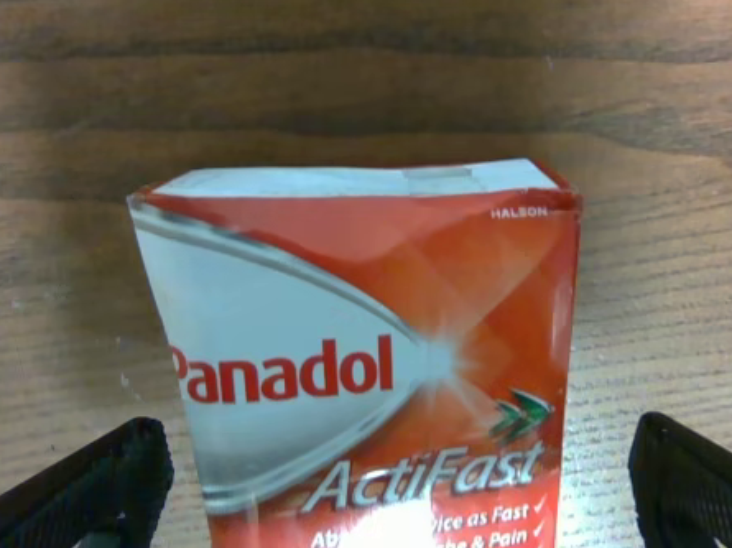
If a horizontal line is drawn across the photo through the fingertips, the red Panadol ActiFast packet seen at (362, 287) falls above it.
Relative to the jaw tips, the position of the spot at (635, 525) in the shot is lower.
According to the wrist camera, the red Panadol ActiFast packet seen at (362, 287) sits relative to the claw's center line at 0.03 m up.
